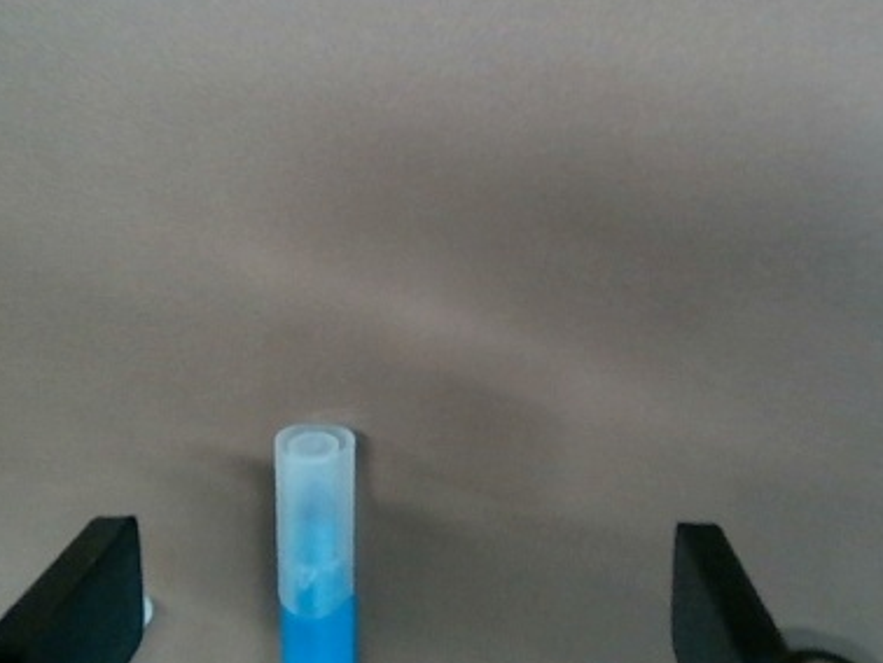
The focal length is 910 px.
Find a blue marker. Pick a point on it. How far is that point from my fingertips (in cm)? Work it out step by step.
Where the fingertips would meet: at (418, 545), depth ≈ 16.4 cm
Blue marker: at (314, 456), depth ≈ 17.5 cm
Forward = object depth − fingertip depth = 17.5 − 16.4 = 1.1 cm
Right of the fingertips ≈ -2.1 cm
Down from the fingertips ≈ -1.3 cm
Total distance = √(forward² + right² + down²) = √(1.1² + (-2.1)² + (-1.3)²) = 2.7 cm
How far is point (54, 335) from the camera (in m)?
0.174
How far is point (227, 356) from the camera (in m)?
0.174
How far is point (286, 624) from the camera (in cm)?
18.0
